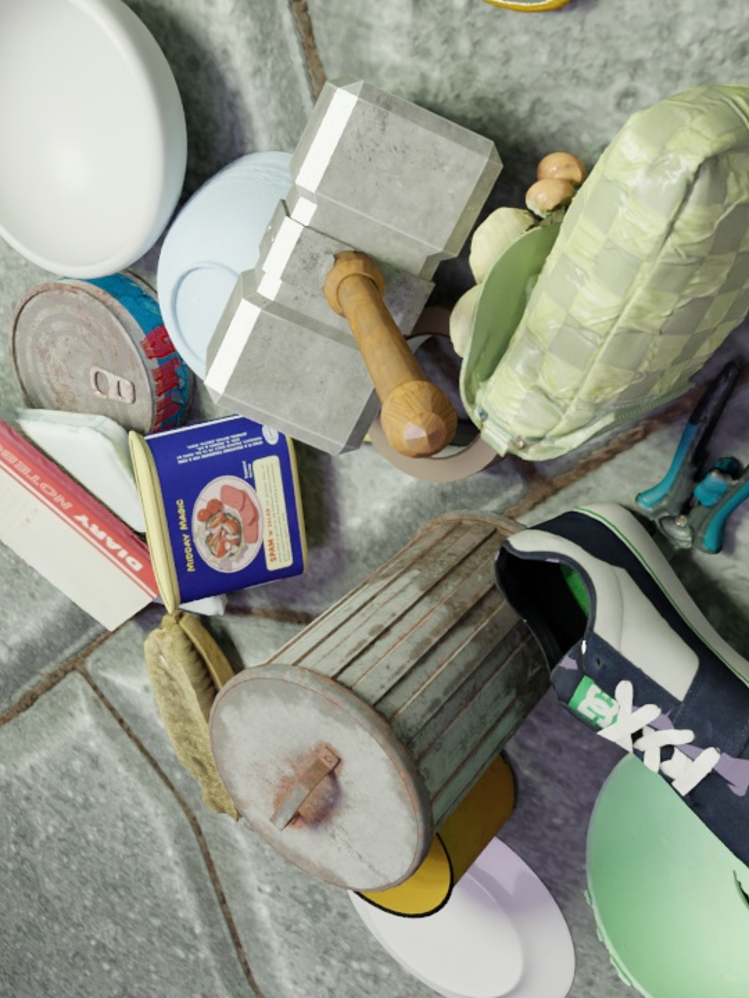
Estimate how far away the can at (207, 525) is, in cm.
79.8
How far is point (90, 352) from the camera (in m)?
0.835
